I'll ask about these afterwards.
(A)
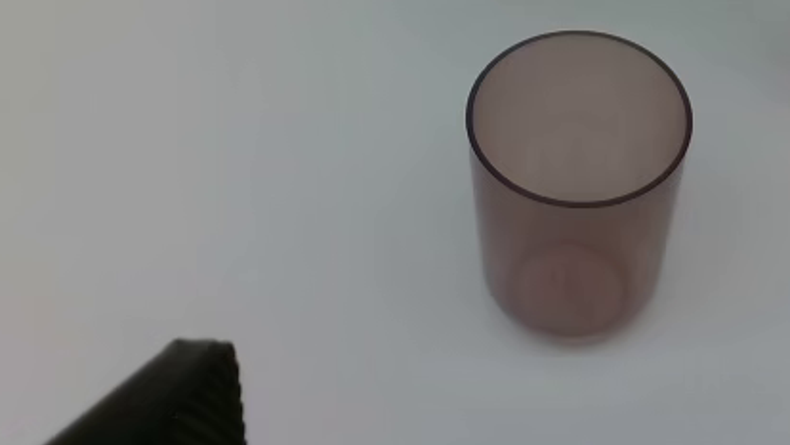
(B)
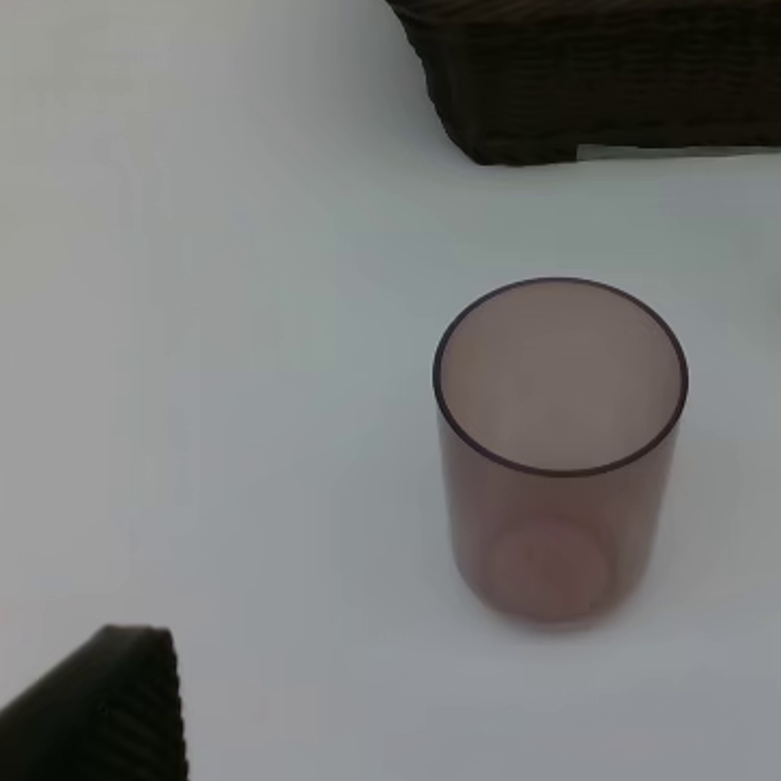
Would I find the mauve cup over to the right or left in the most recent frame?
right
